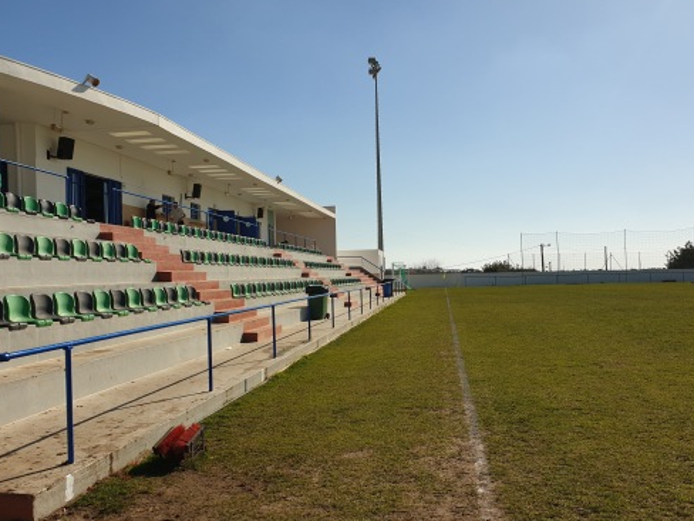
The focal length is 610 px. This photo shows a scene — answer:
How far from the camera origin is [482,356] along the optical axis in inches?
391

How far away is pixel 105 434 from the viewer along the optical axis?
198 inches

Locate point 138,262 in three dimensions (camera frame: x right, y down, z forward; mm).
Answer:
(-3814, 43, 11110)

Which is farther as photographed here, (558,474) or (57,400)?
(57,400)

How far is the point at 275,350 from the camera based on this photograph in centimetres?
941

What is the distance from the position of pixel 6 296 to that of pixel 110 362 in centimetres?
135

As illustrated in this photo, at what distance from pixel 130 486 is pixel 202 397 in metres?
2.21

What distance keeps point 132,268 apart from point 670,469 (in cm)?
911

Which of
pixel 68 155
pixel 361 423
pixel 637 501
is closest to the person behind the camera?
pixel 637 501

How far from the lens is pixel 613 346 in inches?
421

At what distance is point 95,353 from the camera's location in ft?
24.4

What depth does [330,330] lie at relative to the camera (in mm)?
13607

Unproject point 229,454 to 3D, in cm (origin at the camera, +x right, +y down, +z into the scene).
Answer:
(-96, 159, 494)

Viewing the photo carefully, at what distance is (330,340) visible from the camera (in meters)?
12.8

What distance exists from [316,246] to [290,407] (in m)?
34.3

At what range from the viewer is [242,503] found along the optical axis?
386cm

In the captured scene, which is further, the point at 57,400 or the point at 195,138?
the point at 195,138

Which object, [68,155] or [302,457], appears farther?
[68,155]

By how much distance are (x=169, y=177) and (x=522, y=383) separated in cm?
1764

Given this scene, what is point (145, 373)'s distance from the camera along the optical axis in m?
7.92

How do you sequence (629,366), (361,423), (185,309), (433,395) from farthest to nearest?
(185,309)
(629,366)
(433,395)
(361,423)

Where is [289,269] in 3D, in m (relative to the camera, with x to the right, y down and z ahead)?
(-2.21, 0.36, 23.29)

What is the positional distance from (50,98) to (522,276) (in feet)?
145
